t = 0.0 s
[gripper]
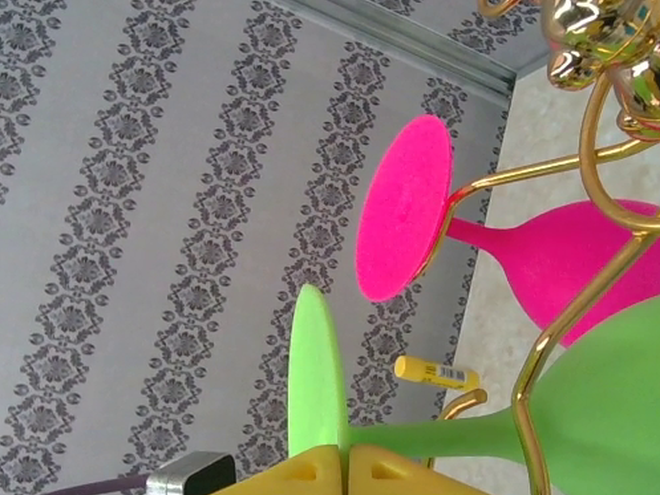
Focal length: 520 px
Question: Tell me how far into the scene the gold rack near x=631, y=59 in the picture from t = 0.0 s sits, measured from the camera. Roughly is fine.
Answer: 100 millimeters

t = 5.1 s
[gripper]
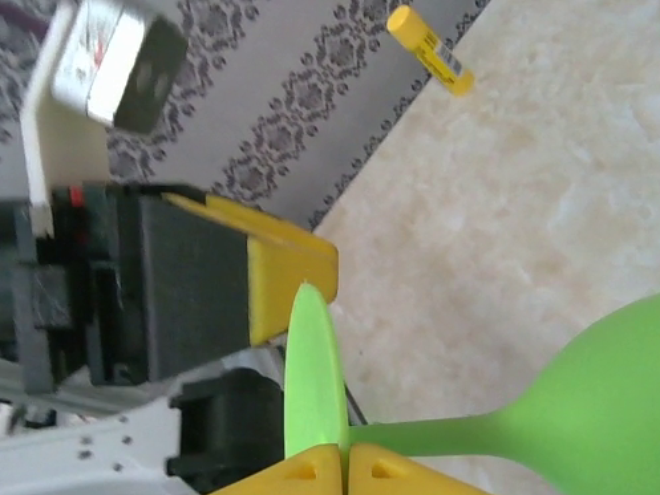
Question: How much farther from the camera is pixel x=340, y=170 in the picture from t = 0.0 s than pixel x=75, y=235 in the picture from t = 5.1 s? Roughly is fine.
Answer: 557 millimeters

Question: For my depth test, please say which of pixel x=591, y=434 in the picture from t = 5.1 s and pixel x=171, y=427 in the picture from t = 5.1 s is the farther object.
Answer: pixel x=171, y=427 in the picture from t = 5.1 s

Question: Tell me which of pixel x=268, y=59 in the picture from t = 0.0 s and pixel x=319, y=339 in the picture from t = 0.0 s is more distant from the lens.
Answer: pixel x=268, y=59 in the picture from t = 0.0 s

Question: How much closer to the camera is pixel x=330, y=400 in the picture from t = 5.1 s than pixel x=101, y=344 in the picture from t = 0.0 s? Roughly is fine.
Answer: 519 millimeters

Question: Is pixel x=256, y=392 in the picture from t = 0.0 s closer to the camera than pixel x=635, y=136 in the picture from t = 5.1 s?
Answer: nope

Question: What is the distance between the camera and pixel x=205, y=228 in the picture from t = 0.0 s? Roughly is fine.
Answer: 668 millimeters

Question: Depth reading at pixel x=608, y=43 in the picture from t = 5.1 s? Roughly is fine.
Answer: 421 millimeters

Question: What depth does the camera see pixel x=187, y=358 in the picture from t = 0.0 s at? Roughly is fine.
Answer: 653 millimeters

